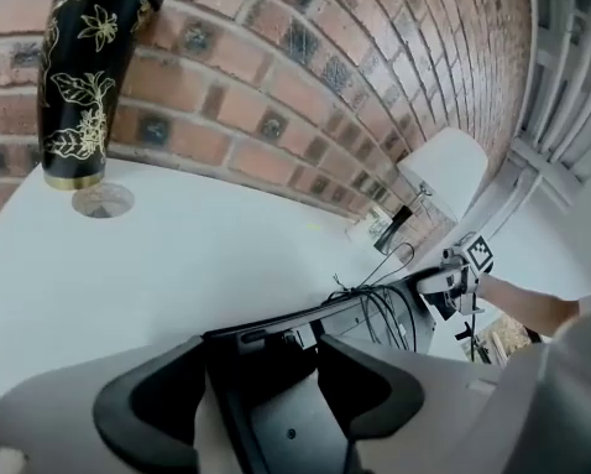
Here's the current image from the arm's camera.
Question: Looking at this photo, what's the depth of the surface at (267, 82)?
Answer: 21 centimetres

Question: Distance of the surface at (369, 149) from the lens?
Answer: 40 centimetres

Question: Please verify whether the lens is less than 83 centimetres from the surface at (375, 116). Return a boolean.
Answer: True

Question: Could you check which is nearer to the camera, the surface at (240, 219) or the surface at (257, 281)?
Answer: The surface at (257, 281)

Question: Tell me how far into the scene the surface at (204, 241) sits, measured from the camera.
Answer: 16 centimetres

